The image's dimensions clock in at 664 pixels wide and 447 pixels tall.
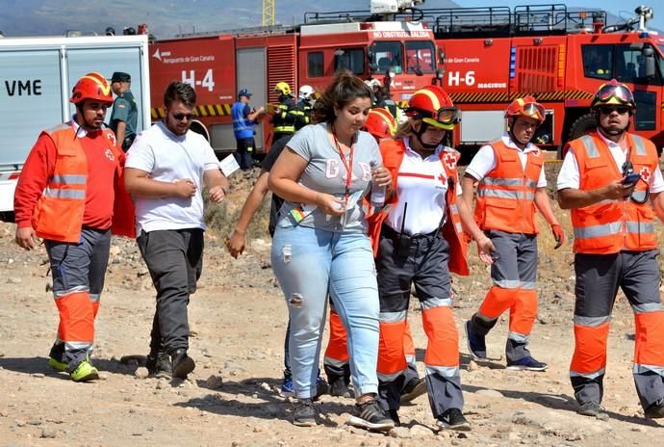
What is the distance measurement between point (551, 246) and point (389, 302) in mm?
17781

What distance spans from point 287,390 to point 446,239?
1807mm

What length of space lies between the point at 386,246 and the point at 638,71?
2956 cm

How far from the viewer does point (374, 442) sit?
33.6 feet

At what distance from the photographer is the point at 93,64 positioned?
96.5ft

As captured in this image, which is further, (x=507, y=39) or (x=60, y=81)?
(x=507, y=39)

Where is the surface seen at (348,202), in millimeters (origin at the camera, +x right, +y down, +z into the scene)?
(88, -109, 10513)

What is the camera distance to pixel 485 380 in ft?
47.8

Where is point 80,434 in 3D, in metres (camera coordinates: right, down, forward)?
(-1.29, 1.08, 10.26)

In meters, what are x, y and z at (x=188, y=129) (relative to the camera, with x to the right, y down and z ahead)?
(-0.94, -0.61, 13.05)

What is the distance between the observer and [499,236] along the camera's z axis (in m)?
15.2

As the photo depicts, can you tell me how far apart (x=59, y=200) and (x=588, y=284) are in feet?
11.2

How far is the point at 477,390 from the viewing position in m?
13.7

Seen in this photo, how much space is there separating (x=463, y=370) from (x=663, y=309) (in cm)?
304

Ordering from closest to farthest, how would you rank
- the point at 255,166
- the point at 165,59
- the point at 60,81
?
the point at 60,81
the point at 255,166
the point at 165,59

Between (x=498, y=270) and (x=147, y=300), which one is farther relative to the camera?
(x=147, y=300)

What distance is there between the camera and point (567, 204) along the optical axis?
12090mm

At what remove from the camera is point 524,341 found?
15.3 metres

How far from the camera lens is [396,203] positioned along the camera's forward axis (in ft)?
36.3

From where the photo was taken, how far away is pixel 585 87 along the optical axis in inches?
1579

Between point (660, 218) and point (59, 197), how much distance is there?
12.5ft

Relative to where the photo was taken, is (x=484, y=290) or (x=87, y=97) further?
(x=484, y=290)

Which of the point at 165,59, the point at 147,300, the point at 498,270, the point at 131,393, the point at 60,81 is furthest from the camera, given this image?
the point at 165,59
